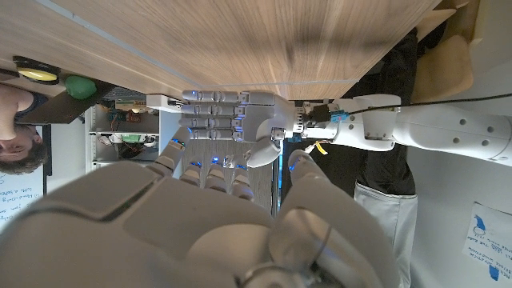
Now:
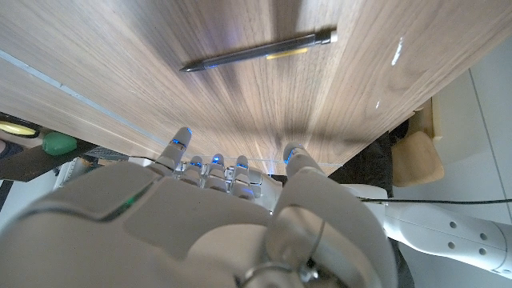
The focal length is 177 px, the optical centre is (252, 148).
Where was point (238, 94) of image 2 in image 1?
[251, 1]
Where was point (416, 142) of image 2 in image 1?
[448, 49]
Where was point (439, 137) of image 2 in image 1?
[479, 39]
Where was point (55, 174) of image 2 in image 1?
[82, 122]
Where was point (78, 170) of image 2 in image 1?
[100, 117]
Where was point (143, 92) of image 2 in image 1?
[153, 12]
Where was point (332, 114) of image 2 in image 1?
[353, 13]
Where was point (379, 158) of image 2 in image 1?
[402, 72]
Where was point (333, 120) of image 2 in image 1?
[353, 21]
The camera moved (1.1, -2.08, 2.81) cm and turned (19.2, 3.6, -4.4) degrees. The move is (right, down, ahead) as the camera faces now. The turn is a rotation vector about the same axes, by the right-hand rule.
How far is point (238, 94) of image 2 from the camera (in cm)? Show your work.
In image 1: (251, 1)
Lens distortion: small, but non-square pixels can throw off triangulation
Estimated depth ≈ 21.9 cm
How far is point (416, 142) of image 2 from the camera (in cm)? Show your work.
In image 1: (448, 49)
Lens distortion: small, but non-square pixels can throw off triangulation
Estimated depth ≈ 82.6 cm
